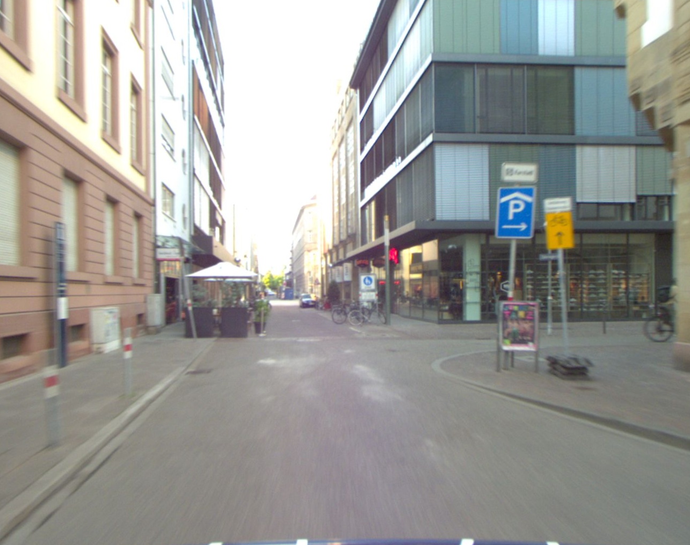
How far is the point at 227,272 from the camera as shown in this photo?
1866 centimetres

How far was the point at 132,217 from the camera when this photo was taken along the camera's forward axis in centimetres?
1508

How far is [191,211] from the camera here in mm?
26144

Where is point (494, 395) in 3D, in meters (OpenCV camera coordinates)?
(2.14, 1.84, 7.36)

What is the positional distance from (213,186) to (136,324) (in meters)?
22.2

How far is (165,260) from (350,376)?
11267 millimetres

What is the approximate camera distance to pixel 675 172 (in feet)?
30.9

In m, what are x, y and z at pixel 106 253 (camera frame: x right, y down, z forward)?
(-6.67, -0.51, 12.98)

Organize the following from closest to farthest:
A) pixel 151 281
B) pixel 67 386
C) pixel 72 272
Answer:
pixel 67 386, pixel 72 272, pixel 151 281

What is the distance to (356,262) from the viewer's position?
110 ft

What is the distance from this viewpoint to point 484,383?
27.3ft

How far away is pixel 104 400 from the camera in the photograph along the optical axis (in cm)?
717

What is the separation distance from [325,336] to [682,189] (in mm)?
10844

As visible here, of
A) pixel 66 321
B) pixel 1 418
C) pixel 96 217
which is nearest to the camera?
pixel 1 418

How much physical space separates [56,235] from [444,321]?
15289 mm

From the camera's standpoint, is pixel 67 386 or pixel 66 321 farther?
pixel 66 321

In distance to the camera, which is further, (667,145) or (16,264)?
(667,145)

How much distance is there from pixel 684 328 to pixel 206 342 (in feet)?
38.6

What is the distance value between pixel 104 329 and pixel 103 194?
364cm

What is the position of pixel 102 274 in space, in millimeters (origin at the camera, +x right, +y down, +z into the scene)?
(-6318, 63, 12065)

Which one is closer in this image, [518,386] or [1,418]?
[1,418]

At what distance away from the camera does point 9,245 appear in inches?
319

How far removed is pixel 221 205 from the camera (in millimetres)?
42396
